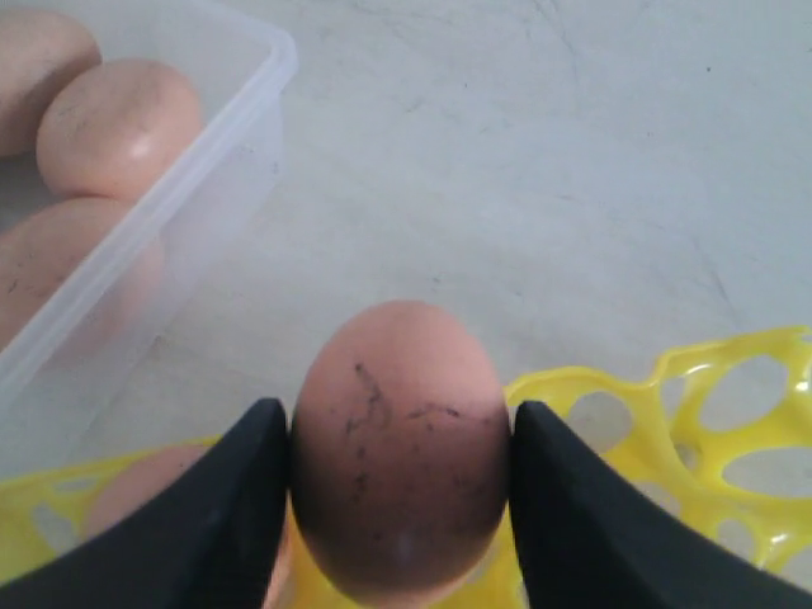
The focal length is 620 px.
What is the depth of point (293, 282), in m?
0.218
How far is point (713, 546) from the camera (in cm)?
7.4
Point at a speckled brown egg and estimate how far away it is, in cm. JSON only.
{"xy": [124, 119], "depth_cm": 19.0}
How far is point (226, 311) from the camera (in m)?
0.212
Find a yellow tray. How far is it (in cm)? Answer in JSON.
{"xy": [43, 506], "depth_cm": 16.8}
